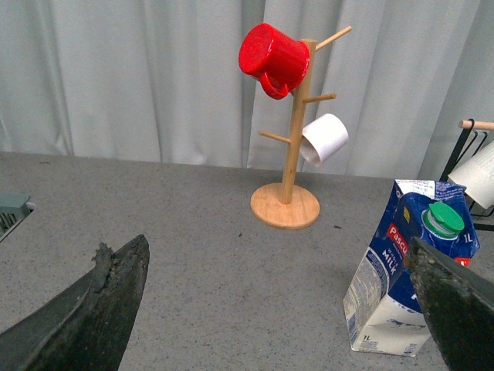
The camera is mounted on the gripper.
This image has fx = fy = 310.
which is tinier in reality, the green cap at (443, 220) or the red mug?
the green cap
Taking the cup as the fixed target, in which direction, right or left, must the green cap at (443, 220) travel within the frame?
left
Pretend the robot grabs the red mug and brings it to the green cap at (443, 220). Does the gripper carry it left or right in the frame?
right
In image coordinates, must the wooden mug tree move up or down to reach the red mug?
up
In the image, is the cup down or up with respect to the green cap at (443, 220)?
up
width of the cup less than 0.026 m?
no
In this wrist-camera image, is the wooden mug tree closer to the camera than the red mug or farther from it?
farther
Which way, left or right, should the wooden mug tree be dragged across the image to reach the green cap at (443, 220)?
right
